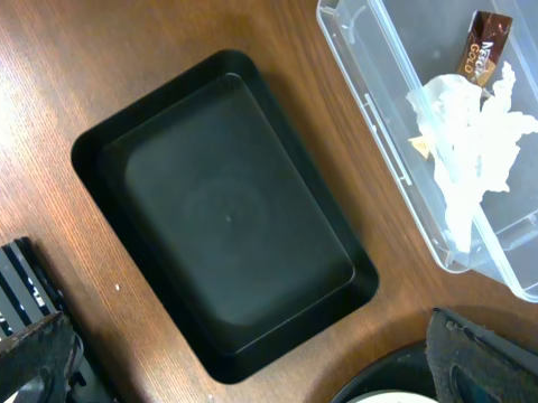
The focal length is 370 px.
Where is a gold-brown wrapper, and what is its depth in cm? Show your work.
Position in the image: (485, 41)
Edge pixels: (466, 43), (502, 53)
Size in the image = √((502 - 466)² + (53 - 43)²) = 37 px
Real size ≈ 3.4 cm
Distance = focal length · real size / size in the image = 370 · 3.4 / 37 = 34.0 cm
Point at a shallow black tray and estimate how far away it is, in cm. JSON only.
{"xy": [229, 213], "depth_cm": 36.8}
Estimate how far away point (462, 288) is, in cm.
39.3
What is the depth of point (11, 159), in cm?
34.9
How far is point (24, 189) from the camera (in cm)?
35.2
